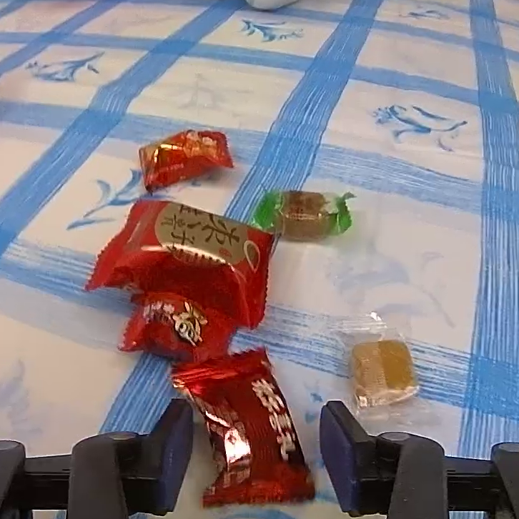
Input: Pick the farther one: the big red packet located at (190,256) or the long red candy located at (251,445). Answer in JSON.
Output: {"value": "big red packet"}
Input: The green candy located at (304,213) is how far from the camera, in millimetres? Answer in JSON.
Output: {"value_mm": 225}
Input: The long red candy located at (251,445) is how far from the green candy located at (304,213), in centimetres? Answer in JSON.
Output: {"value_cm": 10.9}
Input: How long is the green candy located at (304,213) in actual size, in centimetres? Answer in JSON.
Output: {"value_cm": 4.3}
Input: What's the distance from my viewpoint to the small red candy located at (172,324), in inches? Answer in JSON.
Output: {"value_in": 7.1}
